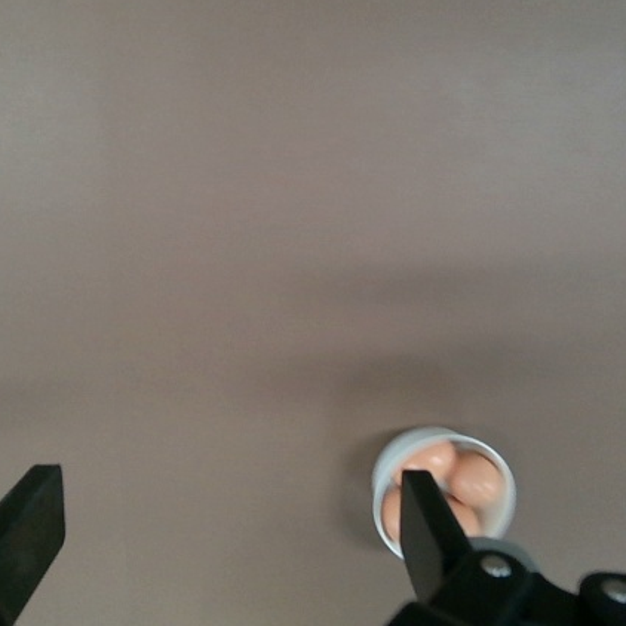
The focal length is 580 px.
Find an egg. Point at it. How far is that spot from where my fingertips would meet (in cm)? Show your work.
Where the fingertips would meet: at (237, 481), depth ≈ 16.4 cm
Egg: at (476, 484), depth ≈ 47.4 cm
Forward = object depth - fingertip depth = 47.4 - 16.4 = 31.0 cm
Right of the fingertips ≈ 17.8 cm
Down from the fingertips ≈ 11.6 cm
Straight-line distance = √(forward² + right² + down²) = √(31.0² + 17.8² + 11.6²) = 37.6 cm
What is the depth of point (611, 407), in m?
0.530
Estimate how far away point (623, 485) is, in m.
0.545
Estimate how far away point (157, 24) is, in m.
0.435
